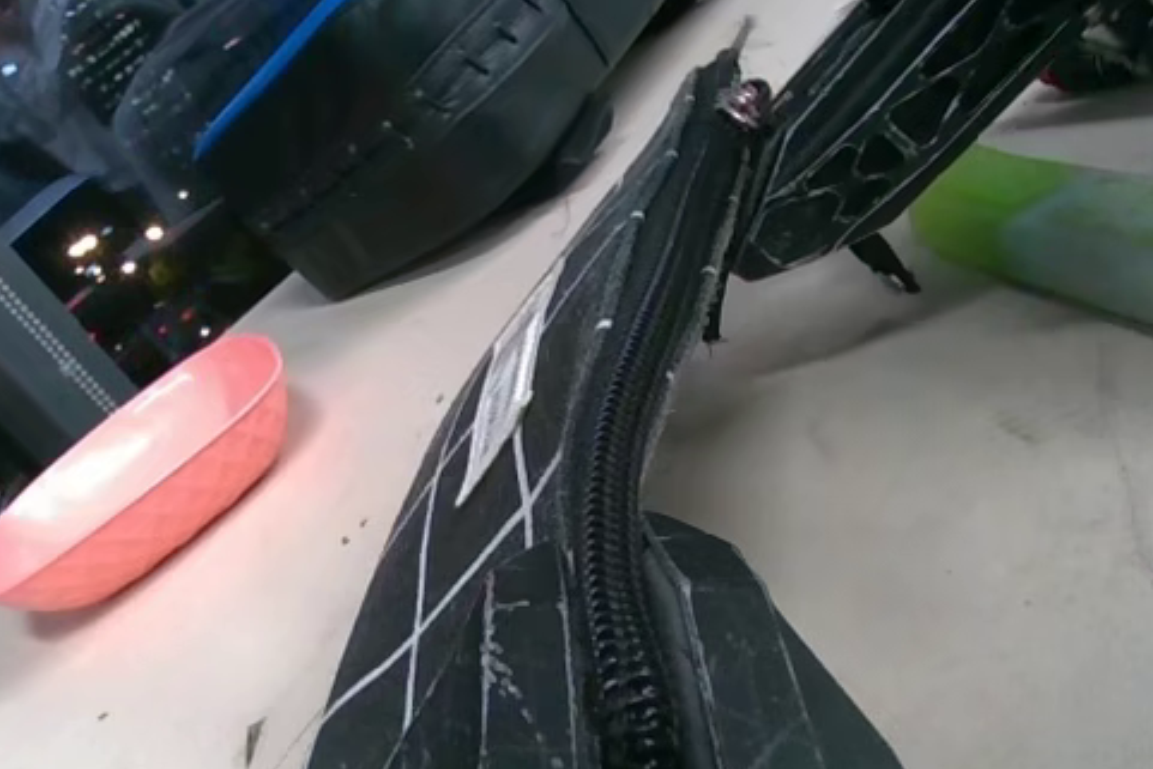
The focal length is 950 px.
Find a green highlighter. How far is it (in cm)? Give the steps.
Location: (1115, 240)
Endpoints: (1092, 307), (1135, 175)
Size in the image = √((1135 - 1092)² + (307 - 175)²) = 139 px
Real size ≈ 2.6 cm
Depth = focal length · real size / size in the image = 950 · 2.6 / 139 = 17.8 cm
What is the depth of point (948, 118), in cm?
16.5
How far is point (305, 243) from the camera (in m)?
0.487
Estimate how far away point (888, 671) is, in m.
0.137
